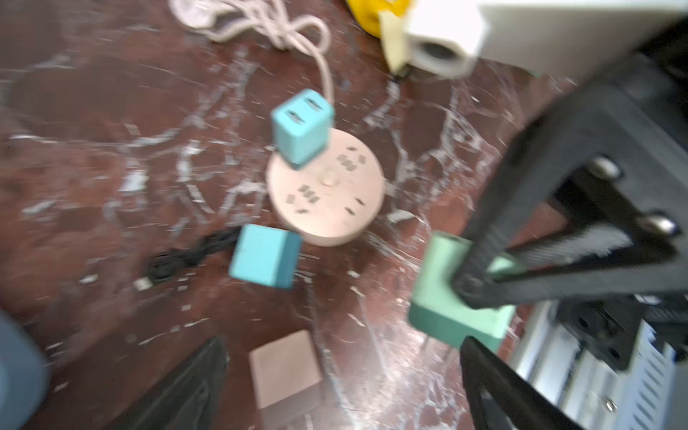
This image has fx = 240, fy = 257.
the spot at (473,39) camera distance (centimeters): 10
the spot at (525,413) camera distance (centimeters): 6
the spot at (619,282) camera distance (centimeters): 8
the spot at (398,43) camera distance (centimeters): 29
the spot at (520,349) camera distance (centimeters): 22
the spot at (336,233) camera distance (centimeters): 20
